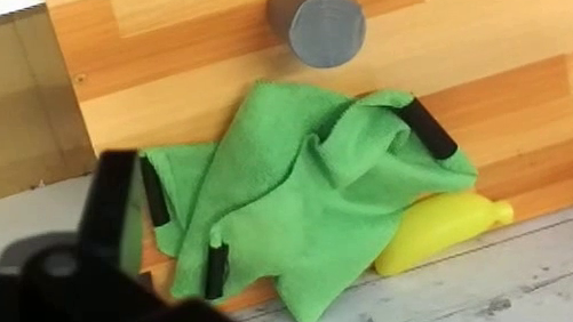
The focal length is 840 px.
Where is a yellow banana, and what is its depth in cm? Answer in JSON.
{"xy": [439, 230], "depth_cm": 53.8}
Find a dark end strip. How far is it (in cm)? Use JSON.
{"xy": [427, 129], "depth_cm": 51.4}
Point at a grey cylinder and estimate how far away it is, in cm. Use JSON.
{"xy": [325, 27], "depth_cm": 46.2}
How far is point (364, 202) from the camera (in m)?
0.527
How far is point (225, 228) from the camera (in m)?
0.520
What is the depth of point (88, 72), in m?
0.520
